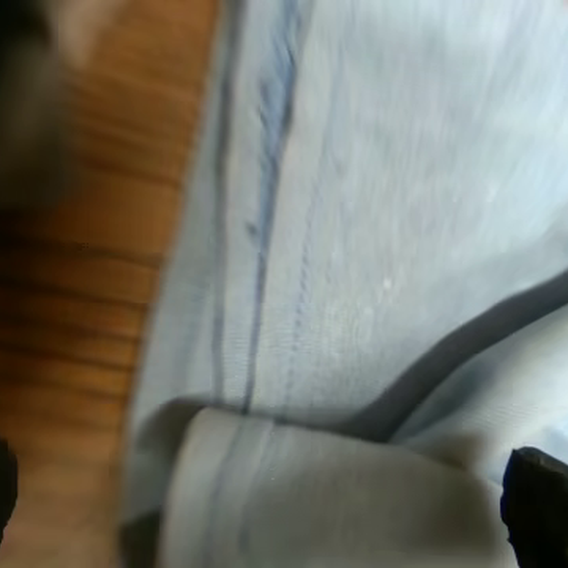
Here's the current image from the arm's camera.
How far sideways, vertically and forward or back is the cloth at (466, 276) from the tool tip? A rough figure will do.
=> 5 centimetres right; 2 centimetres up; 5 centimetres forward
